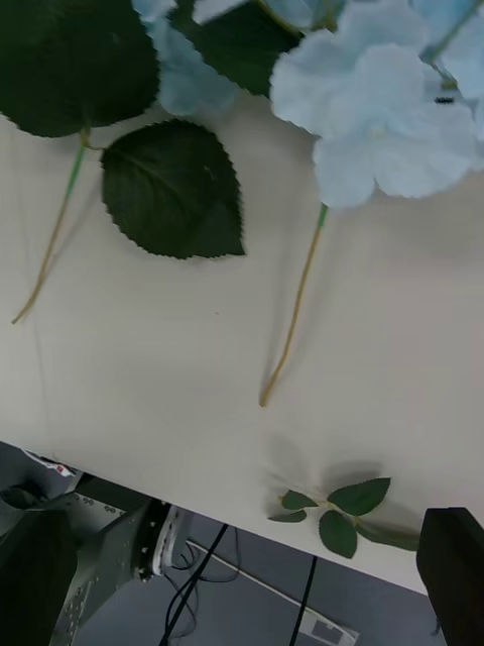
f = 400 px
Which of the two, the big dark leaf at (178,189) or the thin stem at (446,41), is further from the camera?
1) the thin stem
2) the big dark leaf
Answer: 2
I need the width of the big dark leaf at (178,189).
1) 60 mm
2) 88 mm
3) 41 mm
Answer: 2
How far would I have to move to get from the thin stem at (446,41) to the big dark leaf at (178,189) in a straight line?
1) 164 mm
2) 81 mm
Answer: 1
